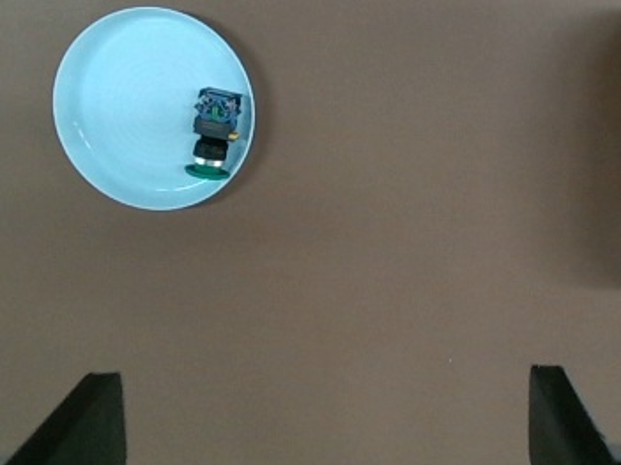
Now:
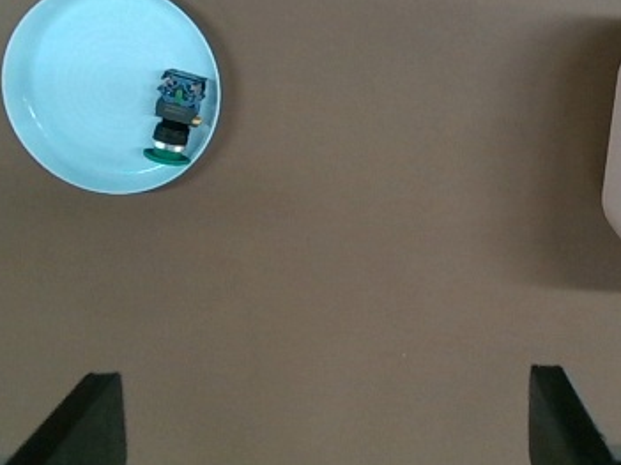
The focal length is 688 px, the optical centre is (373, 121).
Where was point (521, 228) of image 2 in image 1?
[561, 228]
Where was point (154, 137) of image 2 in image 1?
[195, 153]
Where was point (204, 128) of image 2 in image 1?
[241, 142]
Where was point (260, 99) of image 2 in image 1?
[294, 112]
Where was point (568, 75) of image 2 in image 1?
[599, 70]
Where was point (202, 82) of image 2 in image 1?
[237, 98]
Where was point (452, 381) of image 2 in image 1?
[501, 385]
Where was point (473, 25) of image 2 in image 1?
[498, 26]
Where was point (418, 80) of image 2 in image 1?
[447, 84]
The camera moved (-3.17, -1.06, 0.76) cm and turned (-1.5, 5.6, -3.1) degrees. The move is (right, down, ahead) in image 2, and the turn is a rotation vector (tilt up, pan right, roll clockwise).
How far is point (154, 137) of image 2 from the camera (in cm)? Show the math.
Match in image 1: (195, 153)
Lens distortion: small
Corrected for the turn = (195, 153) rotated by (1.5, -5.6, 3.1) degrees = (120, 124)
Parallax in x = 120 - 154 = -34 px
Pixels from centre = 120 - 373 = -253 px
Depth = (focal length * move right - pixels from centre * move ahead) / parallax = (688 * (-3.17) - (-253) * 0.76) / (-34) = (-2180.96 - (-192.28)) / (-34) = -1988.68 / (-34) = 58.5 cm
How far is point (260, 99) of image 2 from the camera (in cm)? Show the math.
Match in image 1: (294, 112)
Lens distortion: small
Corrected for the turn = (294, 112) rotated by (1.5, -5.6, 3.1) degrees = (226, 88)
Parallax in x = 226 - 260 = -34 px
Pixels from centre = 226 - 373 = -147 px
Depth = (focal length * move right - pixels from centre * move ahead) / parallax = (688 * (-3.17) - (-147) * 0.76) / (-34) = (-2180.96 - (-111.72)) / (-34) = -2069.24 / (-34) = 60.9 cm
